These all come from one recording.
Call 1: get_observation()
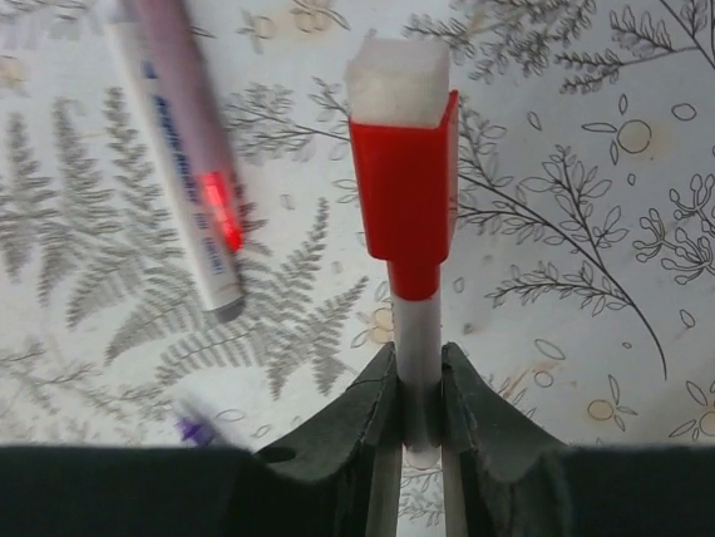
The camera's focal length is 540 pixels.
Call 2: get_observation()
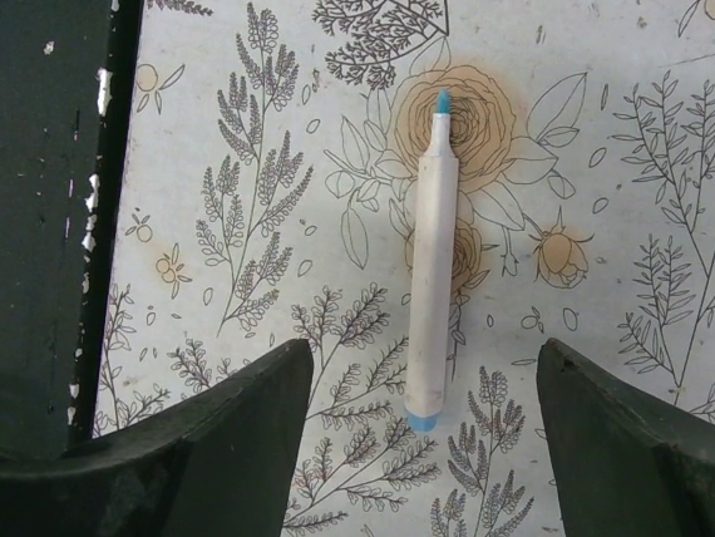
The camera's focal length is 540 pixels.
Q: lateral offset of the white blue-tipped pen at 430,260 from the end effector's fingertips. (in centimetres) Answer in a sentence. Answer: It comes to 0.3 centimeters to the right.
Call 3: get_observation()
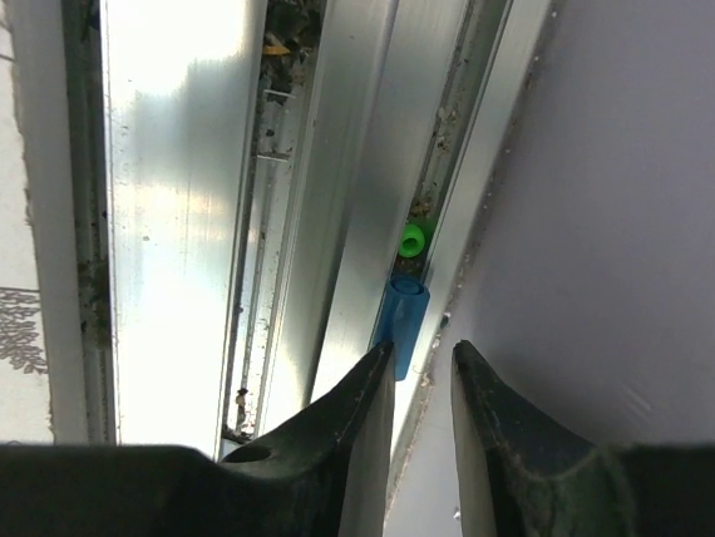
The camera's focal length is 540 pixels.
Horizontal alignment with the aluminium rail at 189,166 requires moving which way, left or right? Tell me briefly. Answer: Left for the aluminium rail at 189,166.
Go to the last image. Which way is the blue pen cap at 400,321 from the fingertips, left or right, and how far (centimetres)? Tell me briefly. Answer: Best guess: 0.6 centimeters to the left.
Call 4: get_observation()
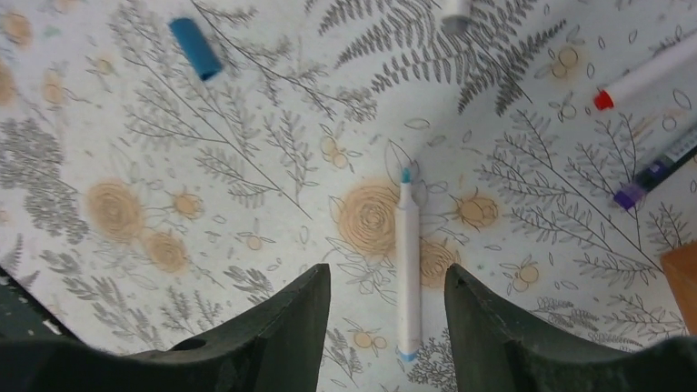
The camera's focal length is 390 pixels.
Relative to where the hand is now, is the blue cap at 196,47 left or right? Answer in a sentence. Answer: That's left.
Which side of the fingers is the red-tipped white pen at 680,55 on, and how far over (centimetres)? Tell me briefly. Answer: Close to 12.6 centimeters to the right.
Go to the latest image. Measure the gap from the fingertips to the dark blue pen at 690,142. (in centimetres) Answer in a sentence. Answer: Distance is 14.9 centimeters.
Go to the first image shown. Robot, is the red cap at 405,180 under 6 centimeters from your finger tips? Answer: No.
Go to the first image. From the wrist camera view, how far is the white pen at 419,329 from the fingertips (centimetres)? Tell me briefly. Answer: Approximately 4.8 centimeters.
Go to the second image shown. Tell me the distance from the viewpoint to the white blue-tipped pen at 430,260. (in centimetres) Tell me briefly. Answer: Roughly 17.7 centimeters.
